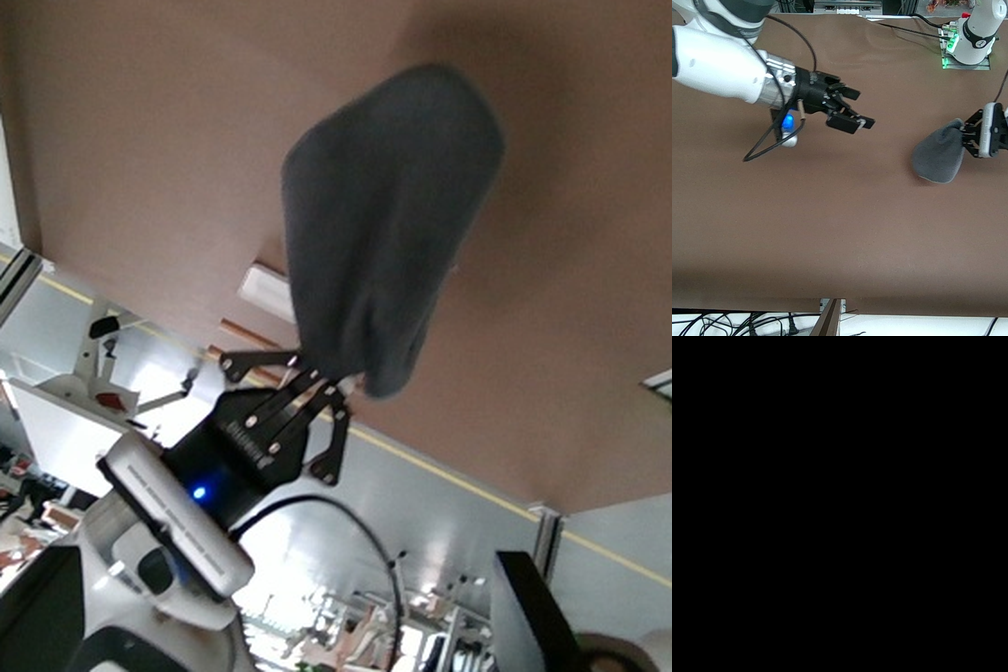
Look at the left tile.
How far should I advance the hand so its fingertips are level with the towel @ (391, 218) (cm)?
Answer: 41.5 centimetres
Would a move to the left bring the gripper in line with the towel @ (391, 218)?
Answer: nope
